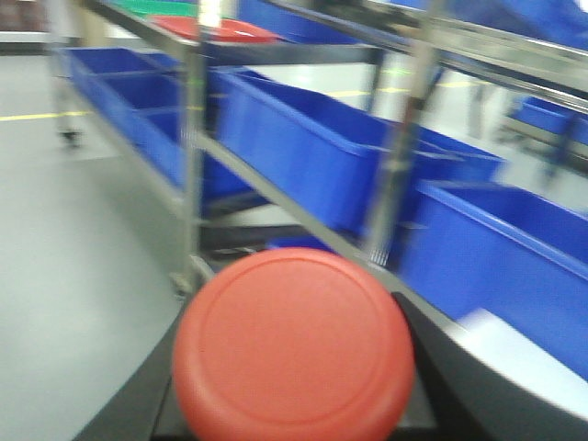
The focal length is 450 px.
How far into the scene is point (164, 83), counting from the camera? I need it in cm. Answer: 213.4 cm
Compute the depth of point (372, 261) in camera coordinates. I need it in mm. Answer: 799 mm
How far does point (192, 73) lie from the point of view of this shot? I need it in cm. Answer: 115.9 cm
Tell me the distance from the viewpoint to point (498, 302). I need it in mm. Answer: 637 mm
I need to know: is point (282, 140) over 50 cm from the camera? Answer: yes
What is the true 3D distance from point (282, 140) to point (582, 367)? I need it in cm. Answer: 63.1 cm
